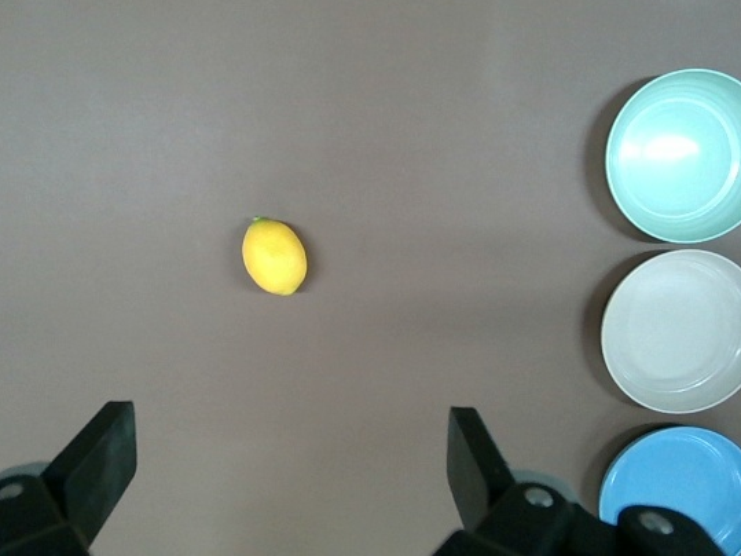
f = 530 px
You're trying to reach the lemon. Move left or right?
Left.
How far must I push the gripper forward so the fingertips line up with the lemon?
415 millimetres.
